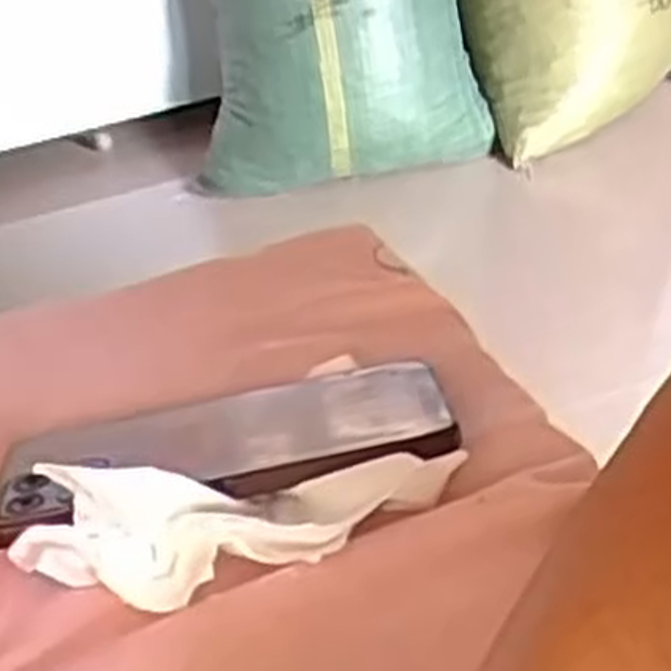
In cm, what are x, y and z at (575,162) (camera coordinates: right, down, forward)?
(36.2, -26.2, 178.4)

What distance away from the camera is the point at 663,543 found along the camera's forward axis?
0.973 ft

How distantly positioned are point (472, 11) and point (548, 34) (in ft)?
0.385

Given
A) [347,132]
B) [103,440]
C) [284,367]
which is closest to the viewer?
[103,440]

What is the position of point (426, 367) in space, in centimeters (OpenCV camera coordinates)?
(3.6, 1.3, 47.1)

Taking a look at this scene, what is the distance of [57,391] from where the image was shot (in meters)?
0.499

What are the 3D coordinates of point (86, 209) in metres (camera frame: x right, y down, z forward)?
(-0.403, -0.205, 1.980)

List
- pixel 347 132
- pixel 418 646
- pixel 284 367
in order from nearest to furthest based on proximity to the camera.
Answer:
pixel 418 646, pixel 284 367, pixel 347 132

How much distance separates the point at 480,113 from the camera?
175.6 centimetres

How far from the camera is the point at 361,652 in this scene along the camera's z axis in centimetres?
35.6

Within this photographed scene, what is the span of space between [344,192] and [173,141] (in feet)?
1.153

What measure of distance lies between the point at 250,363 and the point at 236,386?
1.3 centimetres

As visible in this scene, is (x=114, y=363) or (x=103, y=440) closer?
(x=103, y=440)

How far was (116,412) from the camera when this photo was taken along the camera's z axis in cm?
48.5

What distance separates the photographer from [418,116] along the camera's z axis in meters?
1.734

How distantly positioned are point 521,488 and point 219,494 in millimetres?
100

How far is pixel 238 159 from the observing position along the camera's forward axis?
1.776 meters

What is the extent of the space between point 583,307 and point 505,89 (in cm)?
37.9

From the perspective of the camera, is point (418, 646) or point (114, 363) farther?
point (114, 363)

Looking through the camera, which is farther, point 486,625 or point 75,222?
point 75,222

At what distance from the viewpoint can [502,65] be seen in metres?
1.760

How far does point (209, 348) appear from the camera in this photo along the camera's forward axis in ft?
1.626

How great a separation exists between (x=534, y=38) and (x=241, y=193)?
48.9 centimetres
